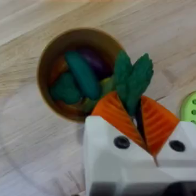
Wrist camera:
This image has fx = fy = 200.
- Depth reading at pixel 12,159 (centimeters)?
- 37.0 centimeters.
- Could you estimate how far pixel 45,14 is from the camera (centimeters)?
- 41.8 centimeters.
- Say the depth of the bucket at pixel 48,60. [centimeters]
- 32.6 centimeters.
- Which one's nearer, pixel 2,152 or pixel 119,12?
- Pixel 2,152.
